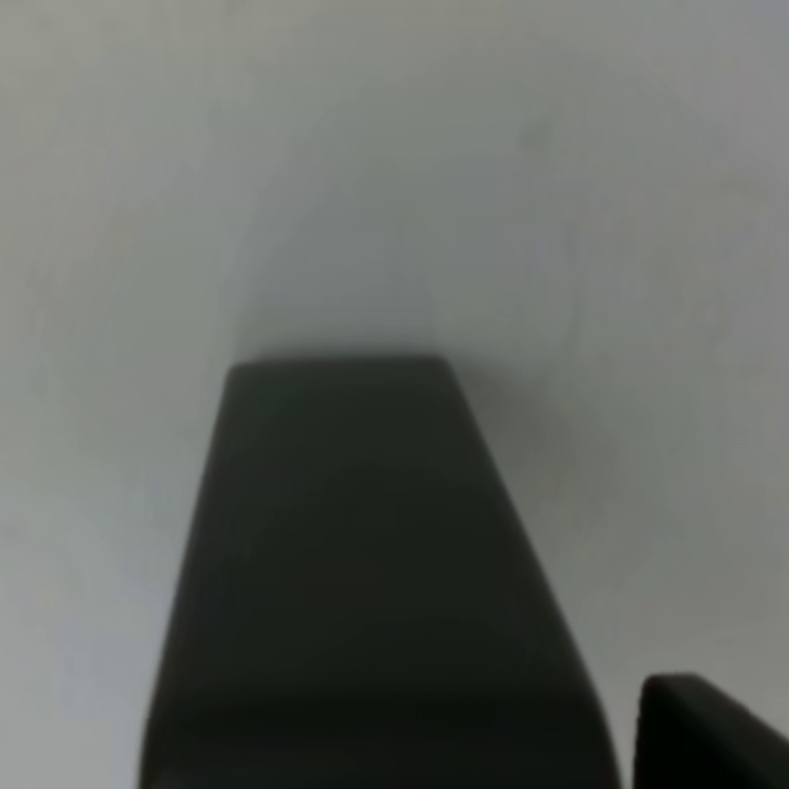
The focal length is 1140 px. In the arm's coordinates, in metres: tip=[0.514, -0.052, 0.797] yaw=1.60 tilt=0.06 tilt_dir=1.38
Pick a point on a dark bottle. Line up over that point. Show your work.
Dark bottle: pixel (367, 618)
Going straight down, the gripper lands at: (267, 498)
Gap right in the picture ≈ 0.003 m
Gap up in the picture ≈ 0.028 m (as if seen from straight overhead; perspective puts the point's pixel below the landing spot)
Picture right, in the arm's axes = (cos(yaw), sin(yaw)) = (cos(1.60), sin(1.60)) = (-0.029, 1.000)
Picture up, in the arm's axes = (-sin(yaw), cos(yaw)) = (-1.000, -0.029)
Move = gap right × picture right + gap up × picture up = 0.003 × (-0.029, 1.000) + 0.028 × (-1.000, -0.029) = (-0.028, 0.002) m
Goal = tip + move = (0.514, -0.052) + (-0.028, 0.002) = (0.486, -0.050) m
Distance to move = √((-0.028)² + 0.002²) = 0.028 m
Lined up before the move (within 0.02 m)? 0.028 ≥ 0.02, so no
